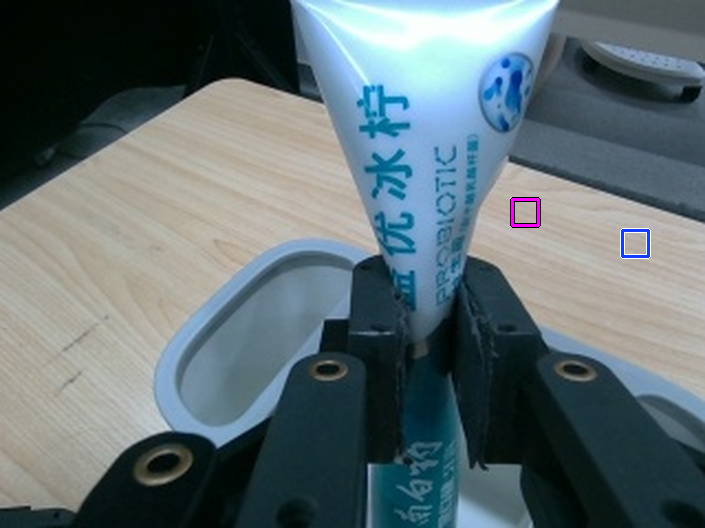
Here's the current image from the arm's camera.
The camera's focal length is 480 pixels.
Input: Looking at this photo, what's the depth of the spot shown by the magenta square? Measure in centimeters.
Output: Roughly 33.6 cm.
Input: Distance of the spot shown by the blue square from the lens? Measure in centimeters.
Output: About 31.0 cm.
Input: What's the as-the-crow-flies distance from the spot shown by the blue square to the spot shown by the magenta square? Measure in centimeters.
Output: Straight line: 7.5 cm.
